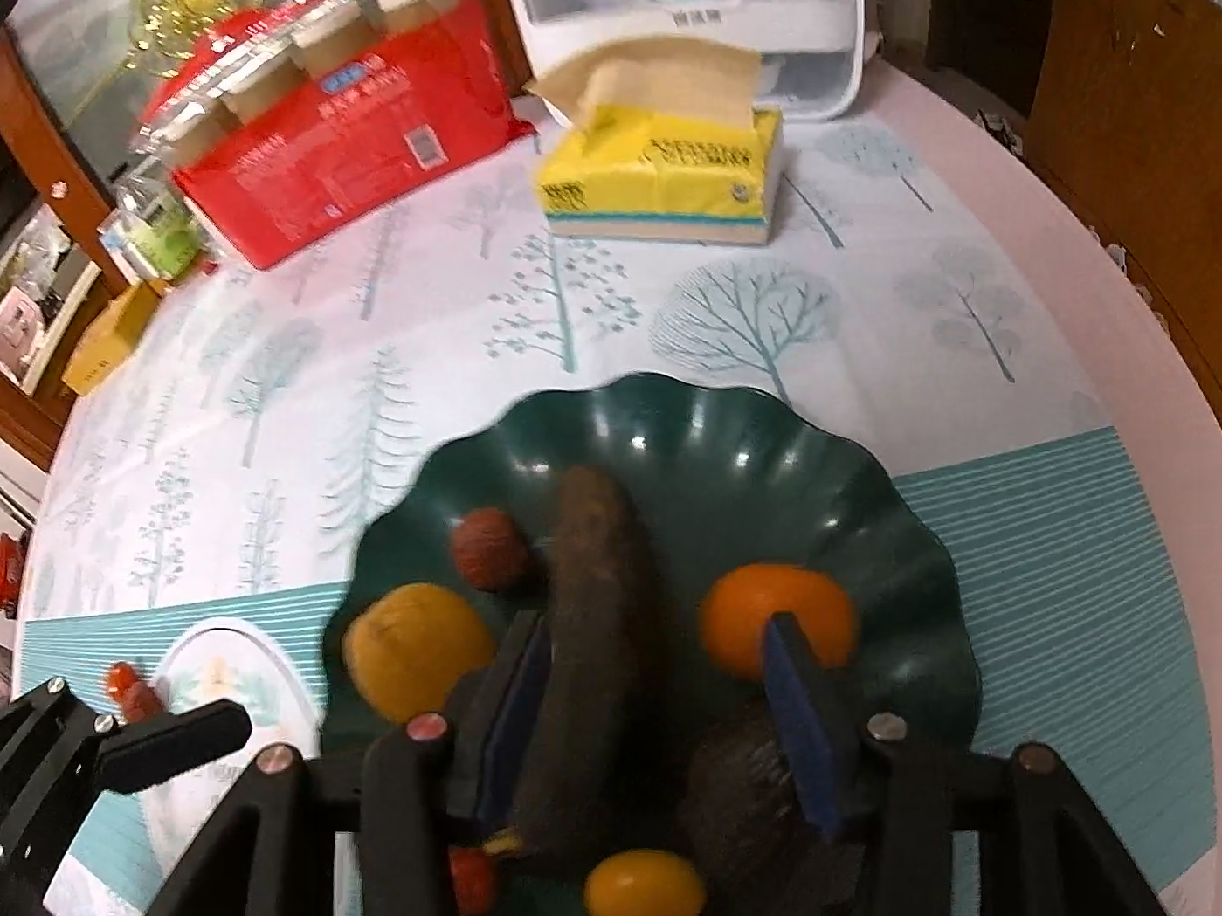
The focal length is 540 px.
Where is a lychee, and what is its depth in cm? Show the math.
Pixel: (489, 548)
Opposite edges: (465, 514), (514, 587)
Apparent span = √((514 − 465)² + (587 − 514)²) = 88 px
Actual span ≈ 3.2 cm
Distance = focal length × actual span / apparent span = 540 × 3.2 / 88 = 19.6 cm
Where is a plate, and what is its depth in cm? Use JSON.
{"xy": [828, 444], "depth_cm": 18.5}
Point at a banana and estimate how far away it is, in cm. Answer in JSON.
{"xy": [588, 627], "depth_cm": 15.6}
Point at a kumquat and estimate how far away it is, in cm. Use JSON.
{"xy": [645, 893], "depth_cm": 12.3}
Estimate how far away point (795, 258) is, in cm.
26.6
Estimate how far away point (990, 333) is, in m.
0.229
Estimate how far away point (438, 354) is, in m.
0.273
